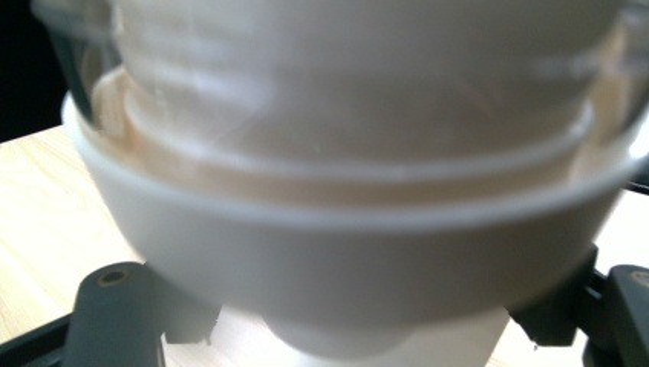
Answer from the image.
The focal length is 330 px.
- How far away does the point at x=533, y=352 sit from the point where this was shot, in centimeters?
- approximately 20.9 centimeters
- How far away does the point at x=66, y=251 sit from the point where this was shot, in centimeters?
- approximately 28.5 centimeters
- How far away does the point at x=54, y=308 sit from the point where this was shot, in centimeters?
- approximately 23.7 centimeters
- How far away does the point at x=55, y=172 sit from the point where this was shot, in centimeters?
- approximately 40.0 centimeters
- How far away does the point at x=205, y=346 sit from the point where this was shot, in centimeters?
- approximately 21.1 centimeters
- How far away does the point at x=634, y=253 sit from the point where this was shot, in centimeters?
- approximately 28.3 centimeters
